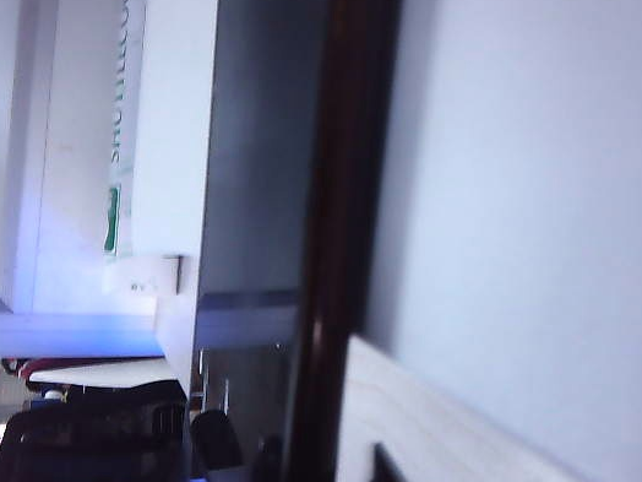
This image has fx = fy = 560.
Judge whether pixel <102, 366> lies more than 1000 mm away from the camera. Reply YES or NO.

YES

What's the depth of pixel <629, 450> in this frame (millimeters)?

40 mm

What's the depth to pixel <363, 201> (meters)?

0.078 m

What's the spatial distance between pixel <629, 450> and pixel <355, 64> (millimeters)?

56 mm

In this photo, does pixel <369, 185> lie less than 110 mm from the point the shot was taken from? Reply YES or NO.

YES

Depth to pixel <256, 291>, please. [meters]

0.101 m

